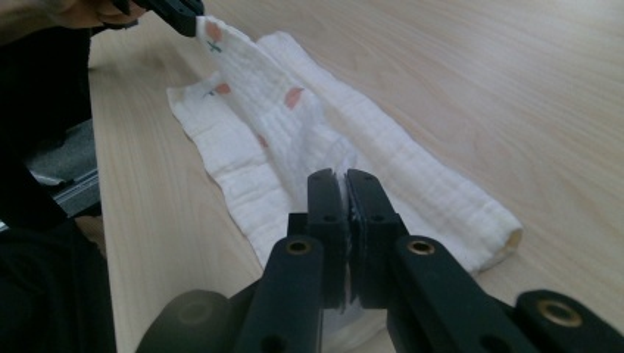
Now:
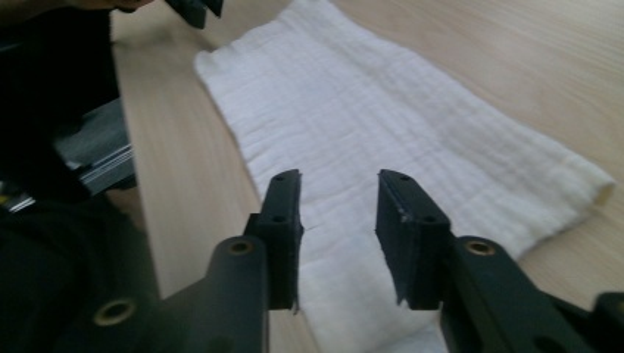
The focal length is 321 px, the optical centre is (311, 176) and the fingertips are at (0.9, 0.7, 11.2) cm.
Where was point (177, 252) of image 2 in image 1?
[133, 288]
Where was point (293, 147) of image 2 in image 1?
[254, 184]
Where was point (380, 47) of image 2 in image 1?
[335, 89]
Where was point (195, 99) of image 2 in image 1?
[164, 131]
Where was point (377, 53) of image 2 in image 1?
[332, 95]
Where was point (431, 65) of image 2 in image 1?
[379, 109]
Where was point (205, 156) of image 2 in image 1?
[168, 190]
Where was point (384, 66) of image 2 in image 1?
[338, 108]
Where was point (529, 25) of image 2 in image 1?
[472, 69]
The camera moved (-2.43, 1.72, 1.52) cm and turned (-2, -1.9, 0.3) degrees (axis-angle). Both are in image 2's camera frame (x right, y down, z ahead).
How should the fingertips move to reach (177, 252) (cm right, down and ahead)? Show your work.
Same point in image 1: (133, 288)
Lens distortion: small
With the camera's turn undone = (133, 288) rotated by (2, 1.9, -0.3) degrees = (149, 275)
Parallax in x = 149 - 177 = -28 px
Pixels from centre = 149 - 311 = -162 px
Depth = (focal length · move right - pixels from centre · move ahead) / parallax = (321 · (-2.43) - (-162) · 1.52) / (-28) = (-780.03 - (-246.24)) / (-28) = -533.79 / (-28) = 19.1 cm
Right of the camera = (x - centre x) · depth / focal length = (177 - 311) · 19.1 / 321 = -8.0 cm
Down from the camera = (y - centre y) · depth / focal length = (252 - 176) · 19.1 / 321 = 4.5 cm
Offset = (right, down, depth) - fingertips = (-8.0, 4.5, 19.1) - (0.9, 0.7, 11.2) = (-8.9, 3.8, 7.9) cm
Between the fingers? no
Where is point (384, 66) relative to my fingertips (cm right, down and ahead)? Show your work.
Same point in image 1: (338, 108)
Lens distortion: small
With the camera's turn undone = (338, 108) rotated by (2, 1.9, -0.3) degrees = (349, 96)
Parallax in x = 349 - 384 = -35 px
Pixels from centre = 349 - 311 = 38 px
Depth = (focal length · move right - pixels from centre · move ahead) / parallax = (321 · (-2.43) - 38 · 1.52) / (-35) = (-780.03 - 57.76) / (-35) = -837.79 / (-35) = 23.9 cm
Right of the camera = (x - centre x) · depth / focal length = (384 - 311) · 23.9 / 321 = 5.4 cm
Down from the camera = (y - centre y) · depth / focal length = (66 - 176) · 23.9 / 321 = -8.2 cm
Offset = (right, down, depth) - fingertips = (5.4, -8.2, 23.9) - (0.9, 0.7, 11.2) = (4.5, -8.9, 12.7) cm
Between the fingers? no
